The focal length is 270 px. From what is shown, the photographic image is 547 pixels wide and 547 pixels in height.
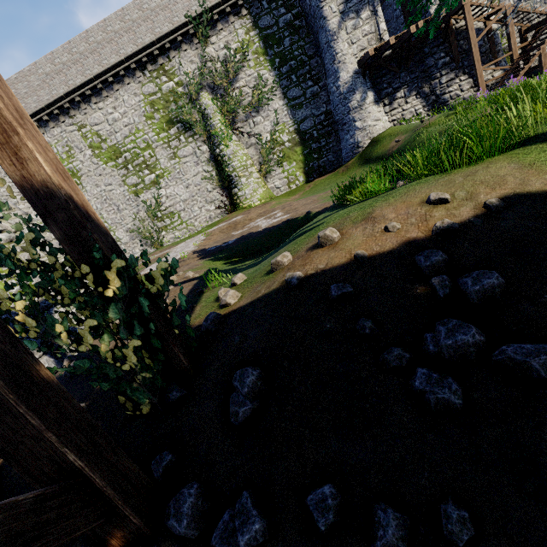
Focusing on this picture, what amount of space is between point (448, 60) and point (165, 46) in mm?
20093

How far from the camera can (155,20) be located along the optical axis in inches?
763

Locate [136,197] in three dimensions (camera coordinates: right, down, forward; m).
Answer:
(-11.81, -6.59, 23.55)

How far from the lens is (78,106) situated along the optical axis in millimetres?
21250

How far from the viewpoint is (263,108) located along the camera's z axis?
21859 mm

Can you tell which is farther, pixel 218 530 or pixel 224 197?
pixel 224 197

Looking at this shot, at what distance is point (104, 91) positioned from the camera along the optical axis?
20891mm

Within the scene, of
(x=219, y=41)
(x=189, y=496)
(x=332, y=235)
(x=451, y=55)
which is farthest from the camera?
(x=219, y=41)

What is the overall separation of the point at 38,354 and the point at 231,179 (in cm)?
1854

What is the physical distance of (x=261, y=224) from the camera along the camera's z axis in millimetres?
15469

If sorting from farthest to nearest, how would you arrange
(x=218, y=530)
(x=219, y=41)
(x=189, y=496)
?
(x=219, y=41) > (x=189, y=496) > (x=218, y=530)

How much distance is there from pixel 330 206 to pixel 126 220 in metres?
19.9

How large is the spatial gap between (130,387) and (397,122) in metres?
23.3

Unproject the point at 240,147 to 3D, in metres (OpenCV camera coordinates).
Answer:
(-2.67, -10.23, 22.20)

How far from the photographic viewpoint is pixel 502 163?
3193mm

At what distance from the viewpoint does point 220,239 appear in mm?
16359

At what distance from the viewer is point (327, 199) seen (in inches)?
561

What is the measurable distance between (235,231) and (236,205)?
21.9 ft

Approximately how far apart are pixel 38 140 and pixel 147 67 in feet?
79.7

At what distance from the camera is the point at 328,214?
18.1ft

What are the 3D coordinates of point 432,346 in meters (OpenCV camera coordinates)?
(1.18, 0.54, 2.04)

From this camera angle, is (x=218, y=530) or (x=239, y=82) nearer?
(x=218, y=530)

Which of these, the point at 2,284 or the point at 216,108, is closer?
the point at 2,284
